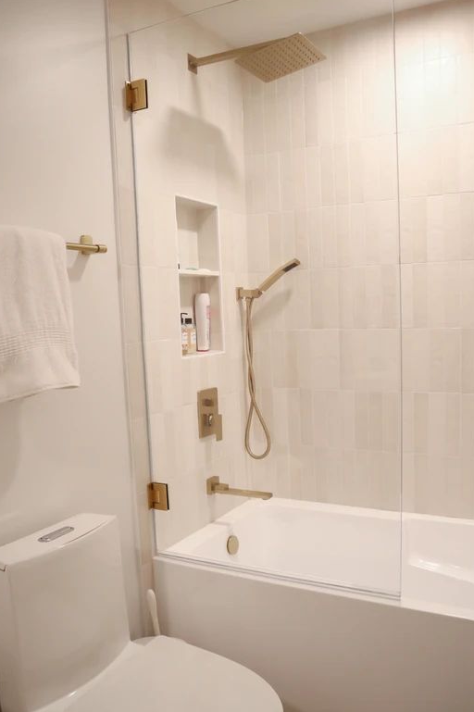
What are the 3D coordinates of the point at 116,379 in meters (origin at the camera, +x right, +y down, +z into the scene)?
(-0.41, 0.08, 2.12)

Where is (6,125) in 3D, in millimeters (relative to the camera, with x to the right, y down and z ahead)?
(-626, -626, 1714)

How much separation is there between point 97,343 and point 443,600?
1.62 m

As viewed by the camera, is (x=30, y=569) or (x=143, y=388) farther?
(x=143, y=388)

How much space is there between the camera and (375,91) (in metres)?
2.56

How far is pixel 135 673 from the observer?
5.57ft

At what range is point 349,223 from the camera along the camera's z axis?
266 centimetres

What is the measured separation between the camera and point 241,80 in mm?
2660

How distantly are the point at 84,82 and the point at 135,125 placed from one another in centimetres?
25

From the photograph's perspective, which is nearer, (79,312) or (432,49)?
(79,312)

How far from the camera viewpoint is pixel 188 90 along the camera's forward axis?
2449 millimetres

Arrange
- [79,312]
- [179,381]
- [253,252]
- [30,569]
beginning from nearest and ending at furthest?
[30,569], [79,312], [179,381], [253,252]

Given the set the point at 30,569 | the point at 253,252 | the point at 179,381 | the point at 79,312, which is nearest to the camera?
the point at 30,569

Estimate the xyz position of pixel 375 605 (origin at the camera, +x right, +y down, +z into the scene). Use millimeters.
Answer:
(429, 775, 1885)

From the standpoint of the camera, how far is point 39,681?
160cm

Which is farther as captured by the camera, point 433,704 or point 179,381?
point 179,381

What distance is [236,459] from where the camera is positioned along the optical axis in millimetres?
2693

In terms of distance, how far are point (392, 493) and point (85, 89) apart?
1.95 m

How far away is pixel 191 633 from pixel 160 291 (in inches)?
49.7

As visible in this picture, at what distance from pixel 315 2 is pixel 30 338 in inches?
65.5

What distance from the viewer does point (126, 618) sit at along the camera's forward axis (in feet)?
6.21

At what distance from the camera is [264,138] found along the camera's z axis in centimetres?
276

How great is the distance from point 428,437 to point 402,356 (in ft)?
1.18
